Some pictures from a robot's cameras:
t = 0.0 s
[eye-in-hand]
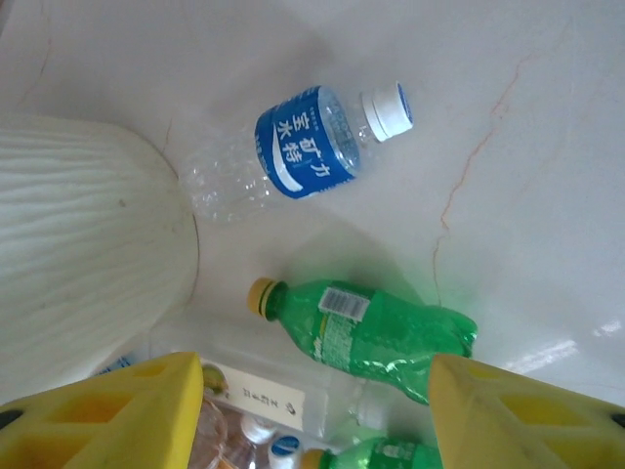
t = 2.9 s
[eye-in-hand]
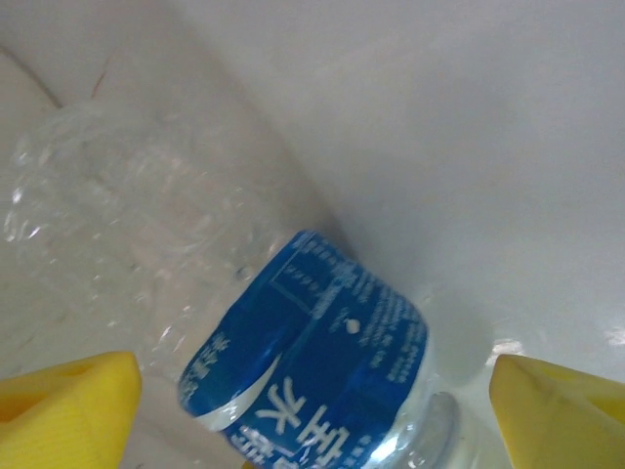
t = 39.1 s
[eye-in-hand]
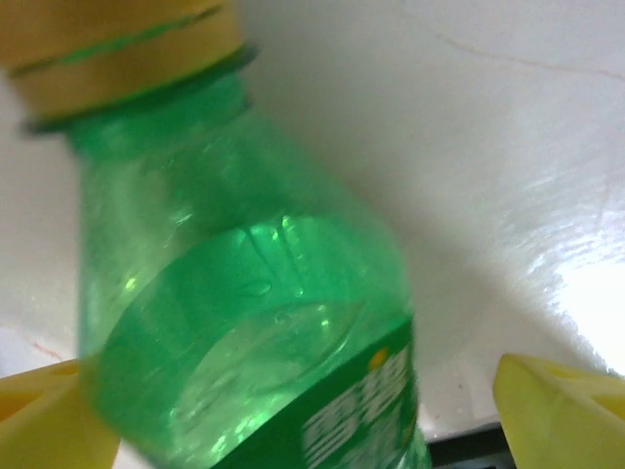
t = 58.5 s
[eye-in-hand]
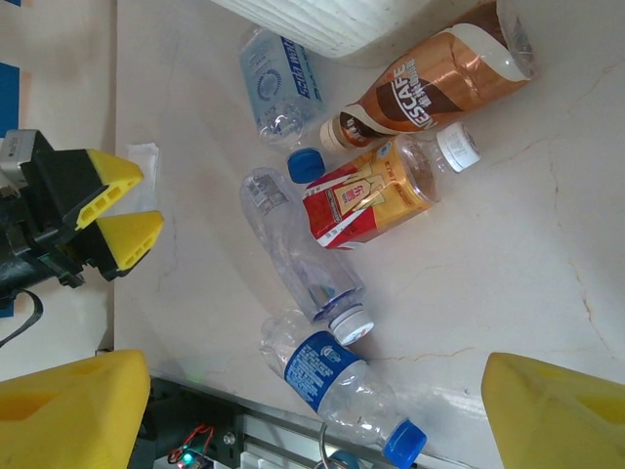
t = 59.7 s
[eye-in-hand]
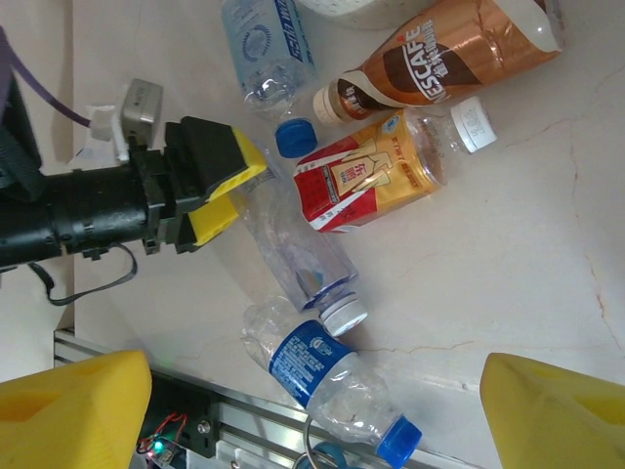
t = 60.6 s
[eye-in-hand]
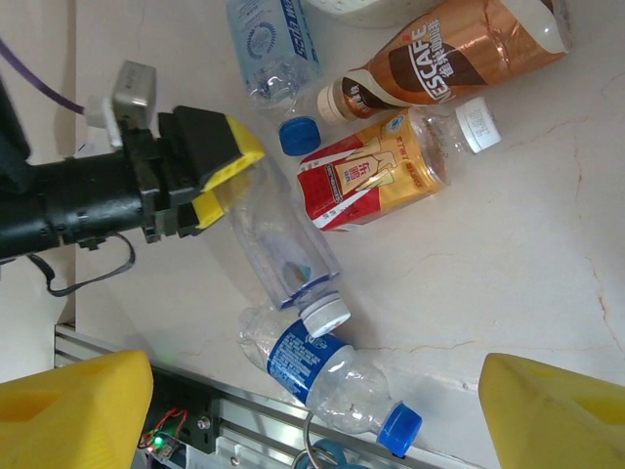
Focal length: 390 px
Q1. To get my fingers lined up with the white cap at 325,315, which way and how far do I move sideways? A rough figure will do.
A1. right 8 mm

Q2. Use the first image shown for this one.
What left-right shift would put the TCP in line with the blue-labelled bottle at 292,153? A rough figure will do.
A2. left 14 mm

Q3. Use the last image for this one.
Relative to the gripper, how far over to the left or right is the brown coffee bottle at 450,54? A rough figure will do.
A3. right 76 mm

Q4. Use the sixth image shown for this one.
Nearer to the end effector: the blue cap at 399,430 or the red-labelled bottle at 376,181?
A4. the red-labelled bottle

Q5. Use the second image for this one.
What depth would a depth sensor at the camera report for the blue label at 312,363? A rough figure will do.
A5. roughly 84 mm

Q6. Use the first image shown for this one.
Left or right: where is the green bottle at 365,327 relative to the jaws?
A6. right

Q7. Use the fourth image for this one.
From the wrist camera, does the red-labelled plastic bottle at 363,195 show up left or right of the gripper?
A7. right

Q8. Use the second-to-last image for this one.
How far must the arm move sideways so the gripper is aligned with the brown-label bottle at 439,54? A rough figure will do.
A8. right 71 mm

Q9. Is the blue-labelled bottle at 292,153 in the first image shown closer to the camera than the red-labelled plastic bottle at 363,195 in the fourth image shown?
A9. yes

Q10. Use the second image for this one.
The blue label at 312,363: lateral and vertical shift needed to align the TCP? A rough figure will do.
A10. left 1 mm, up 9 mm

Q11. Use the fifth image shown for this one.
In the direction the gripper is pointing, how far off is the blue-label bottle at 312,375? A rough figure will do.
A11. roughly 127 mm

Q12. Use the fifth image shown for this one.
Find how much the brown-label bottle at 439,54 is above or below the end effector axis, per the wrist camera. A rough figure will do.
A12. up 66 mm

